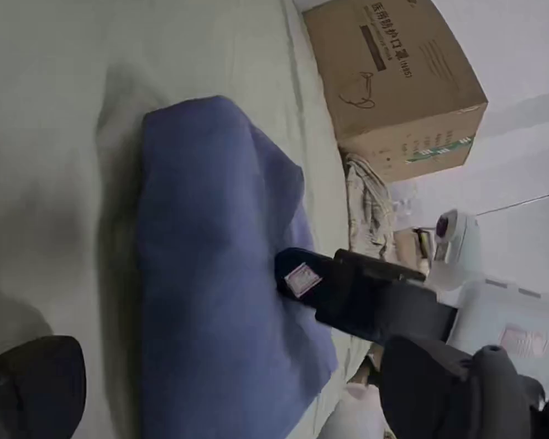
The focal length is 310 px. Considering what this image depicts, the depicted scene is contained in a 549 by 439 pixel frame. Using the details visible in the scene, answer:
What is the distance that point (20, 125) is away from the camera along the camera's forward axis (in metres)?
0.086

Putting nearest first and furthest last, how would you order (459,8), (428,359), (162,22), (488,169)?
(428,359) < (162,22) < (459,8) < (488,169)

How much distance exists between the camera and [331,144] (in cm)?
78.1

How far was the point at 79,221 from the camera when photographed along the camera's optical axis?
0.356ft

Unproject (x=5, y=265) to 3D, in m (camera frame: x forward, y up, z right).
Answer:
(0.076, -0.017, -0.087)

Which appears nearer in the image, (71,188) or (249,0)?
(71,188)

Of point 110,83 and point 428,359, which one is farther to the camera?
point 110,83

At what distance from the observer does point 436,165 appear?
3.855ft

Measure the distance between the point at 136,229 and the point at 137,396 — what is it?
0.079 meters

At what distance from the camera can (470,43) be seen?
125.8 cm

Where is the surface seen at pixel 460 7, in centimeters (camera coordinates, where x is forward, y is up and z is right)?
(102.8, 90.1, 85.6)

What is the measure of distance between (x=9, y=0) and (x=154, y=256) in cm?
13.4

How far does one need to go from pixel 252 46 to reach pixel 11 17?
323 mm

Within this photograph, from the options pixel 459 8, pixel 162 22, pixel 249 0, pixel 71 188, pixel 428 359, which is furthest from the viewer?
pixel 459 8

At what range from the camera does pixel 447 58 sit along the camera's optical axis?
0.810 m

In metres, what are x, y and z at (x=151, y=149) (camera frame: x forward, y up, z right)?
(0.137, 0.033, -0.057)

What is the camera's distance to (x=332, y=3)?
1.011 meters

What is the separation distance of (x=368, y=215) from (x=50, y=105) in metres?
0.848

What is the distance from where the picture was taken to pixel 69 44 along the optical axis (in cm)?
10.9

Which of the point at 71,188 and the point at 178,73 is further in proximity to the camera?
the point at 178,73

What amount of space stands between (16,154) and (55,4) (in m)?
0.083

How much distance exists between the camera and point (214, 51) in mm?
256

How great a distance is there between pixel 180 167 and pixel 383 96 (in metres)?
0.905
